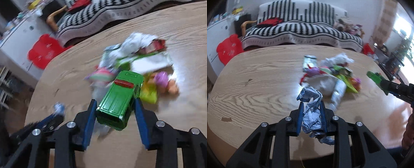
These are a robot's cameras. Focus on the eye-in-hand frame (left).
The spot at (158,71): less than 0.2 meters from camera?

no

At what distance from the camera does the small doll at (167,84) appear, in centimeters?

approximately 20.4 centimeters

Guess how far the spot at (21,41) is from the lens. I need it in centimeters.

approximately 109.1 centimeters

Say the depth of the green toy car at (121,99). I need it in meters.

approximately 0.123 meters

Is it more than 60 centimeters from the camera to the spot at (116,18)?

yes

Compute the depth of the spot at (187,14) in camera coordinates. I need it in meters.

approximately 0.280 meters

